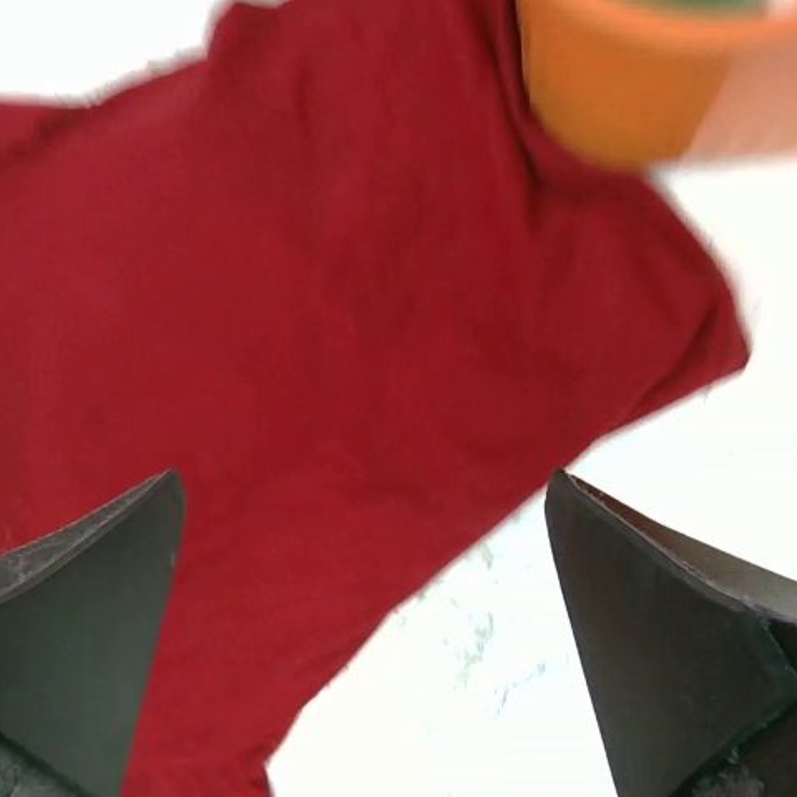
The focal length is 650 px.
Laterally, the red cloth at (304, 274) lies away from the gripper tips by 1.5in to the left.
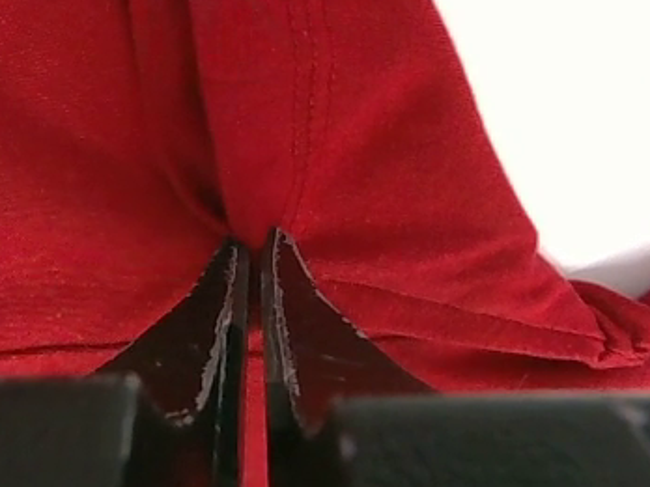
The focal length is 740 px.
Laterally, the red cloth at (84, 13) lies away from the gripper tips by 1.2in to the left.
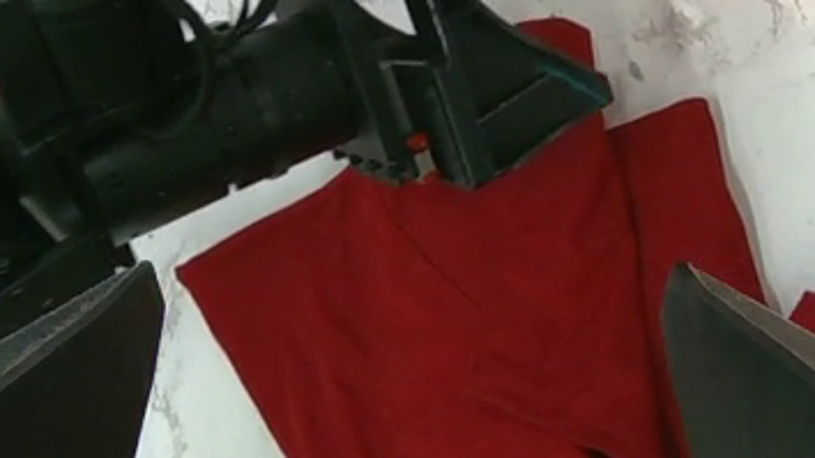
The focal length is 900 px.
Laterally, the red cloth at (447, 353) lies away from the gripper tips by 0.6in to the right.
